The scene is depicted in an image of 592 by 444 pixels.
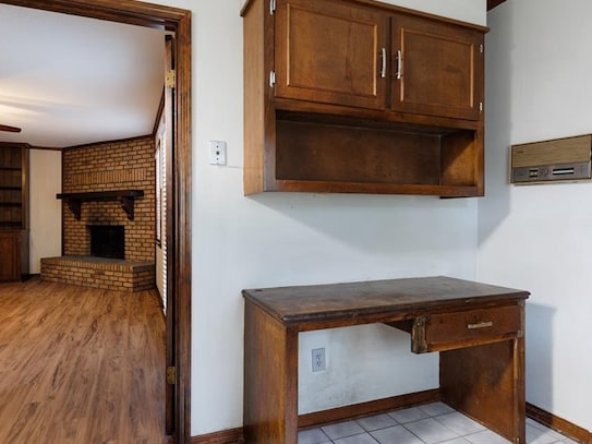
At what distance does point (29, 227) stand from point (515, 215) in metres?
7.38

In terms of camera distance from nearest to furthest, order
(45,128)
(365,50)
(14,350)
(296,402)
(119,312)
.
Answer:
(296,402) → (365,50) → (14,350) → (119,312) → (45,128)

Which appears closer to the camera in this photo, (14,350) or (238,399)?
(238,399)

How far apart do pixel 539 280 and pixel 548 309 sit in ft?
0.50

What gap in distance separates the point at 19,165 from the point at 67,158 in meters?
0.73

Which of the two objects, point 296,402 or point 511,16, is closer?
point 296,402

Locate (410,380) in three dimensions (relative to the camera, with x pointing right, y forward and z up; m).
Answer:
(0.67, 2.39, -0.93)

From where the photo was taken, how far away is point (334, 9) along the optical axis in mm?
1783

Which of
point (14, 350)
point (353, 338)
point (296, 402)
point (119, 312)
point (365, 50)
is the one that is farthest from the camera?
point (119, 312)

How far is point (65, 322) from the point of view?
4.09 meters

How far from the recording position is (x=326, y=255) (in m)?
2.15

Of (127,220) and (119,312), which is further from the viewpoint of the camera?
(127,220)

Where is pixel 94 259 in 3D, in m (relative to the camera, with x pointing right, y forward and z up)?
(-3.27, 6.50, -0.60)

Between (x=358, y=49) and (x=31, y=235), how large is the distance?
707 cm

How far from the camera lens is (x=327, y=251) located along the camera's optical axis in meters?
2.15

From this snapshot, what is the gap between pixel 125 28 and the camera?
8.61ft

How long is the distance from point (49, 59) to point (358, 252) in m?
2.85

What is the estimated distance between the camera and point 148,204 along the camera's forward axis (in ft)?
19.8

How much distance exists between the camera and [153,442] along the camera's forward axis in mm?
1960

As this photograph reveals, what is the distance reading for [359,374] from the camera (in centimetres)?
225

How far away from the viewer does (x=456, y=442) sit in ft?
6.49

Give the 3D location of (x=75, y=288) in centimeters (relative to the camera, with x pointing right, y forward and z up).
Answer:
(-330, 600, -100)

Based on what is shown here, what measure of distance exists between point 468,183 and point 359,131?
2.14 feet
